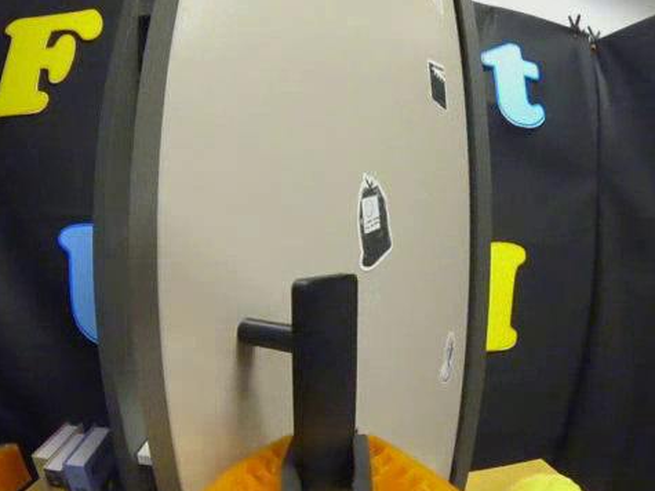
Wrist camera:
the spot at 578,6 observed depth: 141.7 centimeters
the spot at 112,218 depth from viewpoint: 42.7 centimeters
more distant: the spot at 48,192 or the spot at 560,94: The spot at 560,94
the spot at 583,373 compared to the spot at 65,203, nearer: The spot at 65,203
real distance the spot at 583,373 to the spot at 560,94: 102.1 centimeters
the spot at 48,192 to the spot at 578,6 dist: 207.8 centimeters
